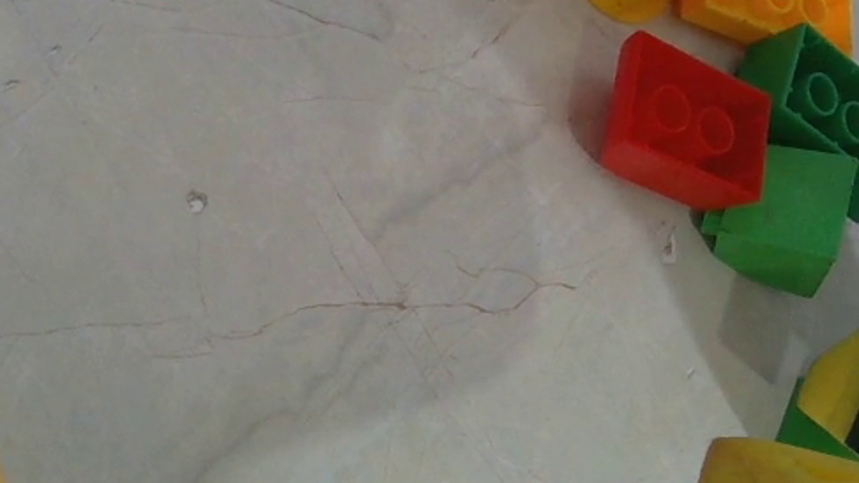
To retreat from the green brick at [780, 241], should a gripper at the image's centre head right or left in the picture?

left

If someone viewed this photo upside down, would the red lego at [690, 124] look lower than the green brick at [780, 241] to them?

yes

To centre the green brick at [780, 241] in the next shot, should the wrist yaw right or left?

right

